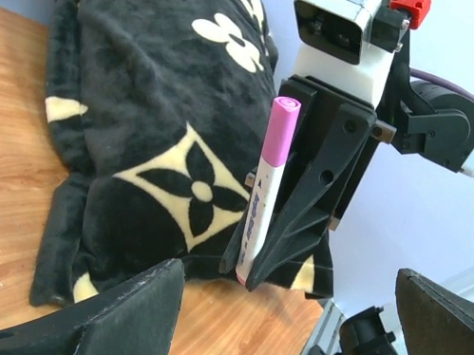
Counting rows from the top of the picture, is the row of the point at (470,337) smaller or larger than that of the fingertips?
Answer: larger
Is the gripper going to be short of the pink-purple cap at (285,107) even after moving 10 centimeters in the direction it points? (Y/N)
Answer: N
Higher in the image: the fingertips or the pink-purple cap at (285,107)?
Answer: the pink-purple cap at (285,107)
